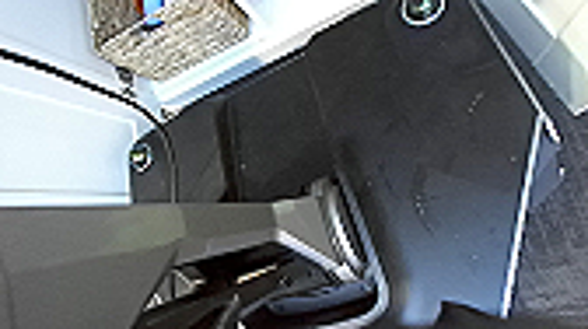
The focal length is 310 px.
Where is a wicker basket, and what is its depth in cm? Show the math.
Position in the image: (204, 26)
Endpoints: (96, 40), (239, 40)
Size in the image = 239 - 96 = 143 px
Real size ~ 32.4 cm
Depth = focal length * real size / size in the image = 310 * 32.4 / 143 = 70.2 cm
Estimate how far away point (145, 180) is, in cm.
58.6
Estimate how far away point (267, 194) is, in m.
0.49
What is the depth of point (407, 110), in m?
0.40
